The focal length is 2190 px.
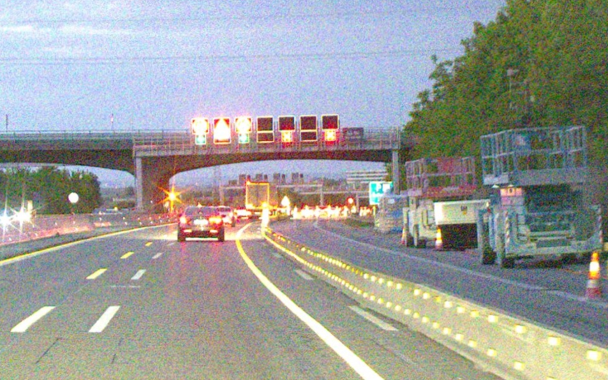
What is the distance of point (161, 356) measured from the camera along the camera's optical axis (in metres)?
20.9

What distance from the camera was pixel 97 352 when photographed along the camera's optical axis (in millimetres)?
21121

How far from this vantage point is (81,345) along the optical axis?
72.5 feet

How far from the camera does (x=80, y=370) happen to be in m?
19.2

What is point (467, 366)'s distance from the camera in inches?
775

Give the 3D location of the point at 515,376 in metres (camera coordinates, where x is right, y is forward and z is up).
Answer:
(1.81, 18.81, -1.59)

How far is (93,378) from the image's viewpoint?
18.4 meters

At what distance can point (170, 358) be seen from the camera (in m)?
20.4

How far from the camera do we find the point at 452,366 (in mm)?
19710

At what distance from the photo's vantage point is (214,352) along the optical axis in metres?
21.3
